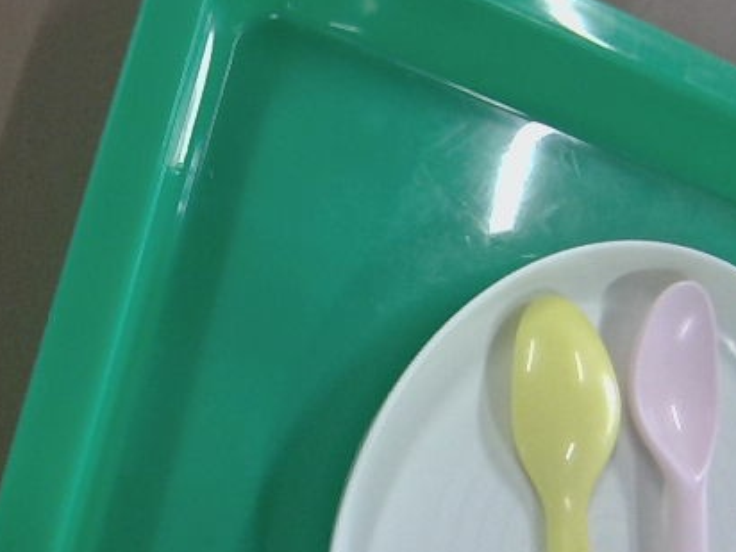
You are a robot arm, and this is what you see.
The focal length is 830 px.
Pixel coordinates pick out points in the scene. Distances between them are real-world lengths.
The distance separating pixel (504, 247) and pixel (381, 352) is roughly 0.048 metres.
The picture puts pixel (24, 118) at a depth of 0.188 metres.
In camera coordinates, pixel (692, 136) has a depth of 0.240 metres.
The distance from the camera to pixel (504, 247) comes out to 0.235 metres.
